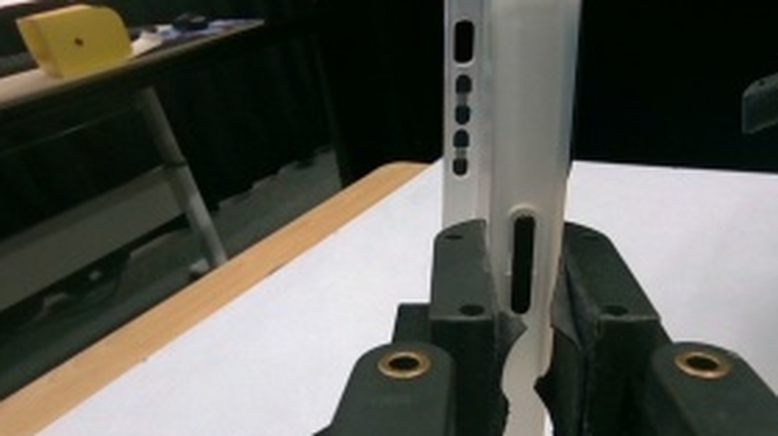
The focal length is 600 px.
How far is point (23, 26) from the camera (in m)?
1.092
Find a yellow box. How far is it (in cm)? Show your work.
Position in the image: (76, 34)
Edges: (29, 51), (127, 28)
Size in pixels = √((127 - 29)² + (51 - 28)²) = 101 px
True size ≈ 18.0 cm
Distance = focal length · true size / size in pixels = 600 · 18.0 / 101 = 106.9 cm
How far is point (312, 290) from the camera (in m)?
0.472
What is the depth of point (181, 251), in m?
2.107
